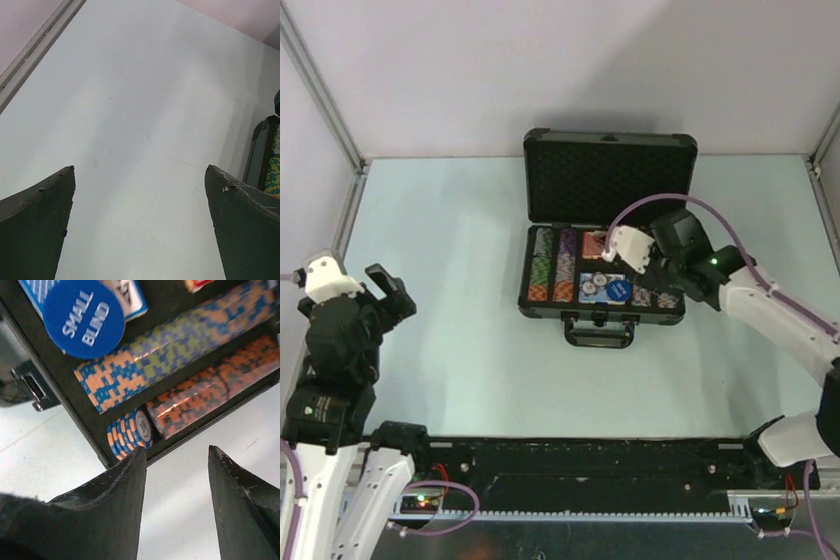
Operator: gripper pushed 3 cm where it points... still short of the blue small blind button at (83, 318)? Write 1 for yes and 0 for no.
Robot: 1
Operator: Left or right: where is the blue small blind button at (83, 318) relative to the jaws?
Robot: left
